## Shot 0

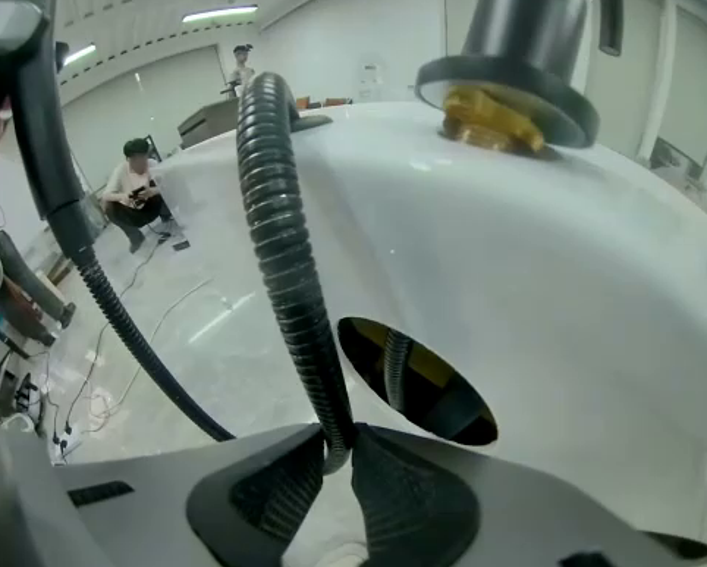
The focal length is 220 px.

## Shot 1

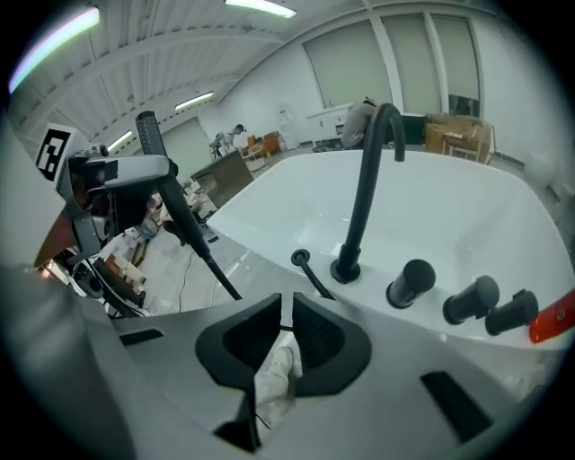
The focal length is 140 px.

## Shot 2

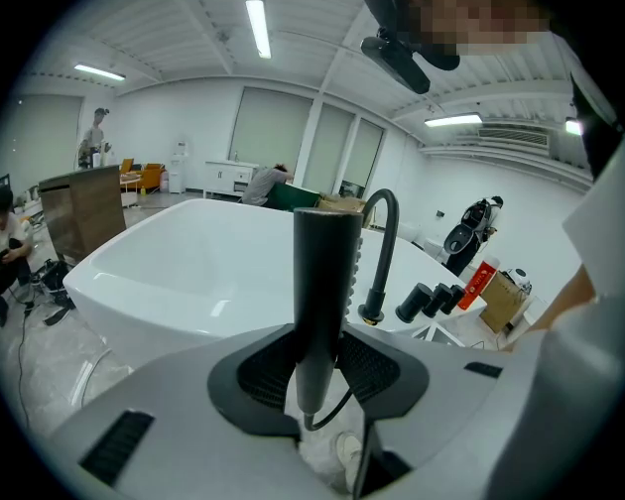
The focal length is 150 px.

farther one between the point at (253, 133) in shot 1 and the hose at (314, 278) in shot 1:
point at (253, 133) in shot 1
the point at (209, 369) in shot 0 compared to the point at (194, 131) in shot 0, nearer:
point at (209, 369) in shot 0
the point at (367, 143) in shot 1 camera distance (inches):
5.6
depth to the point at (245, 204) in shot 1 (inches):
29.9
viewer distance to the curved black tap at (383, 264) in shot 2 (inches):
10.7
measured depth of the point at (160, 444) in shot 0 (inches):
17.3
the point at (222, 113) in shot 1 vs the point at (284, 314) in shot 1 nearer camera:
point at (284, 314) in shot 1
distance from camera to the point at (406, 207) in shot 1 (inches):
23.7
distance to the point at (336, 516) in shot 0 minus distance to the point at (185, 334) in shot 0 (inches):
-16.5
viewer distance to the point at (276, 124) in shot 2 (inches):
104.9
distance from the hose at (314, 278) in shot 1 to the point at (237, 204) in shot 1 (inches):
25.1
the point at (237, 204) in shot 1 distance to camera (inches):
28.8
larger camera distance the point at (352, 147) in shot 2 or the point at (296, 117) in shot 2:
point at (352, 147) in shot 2
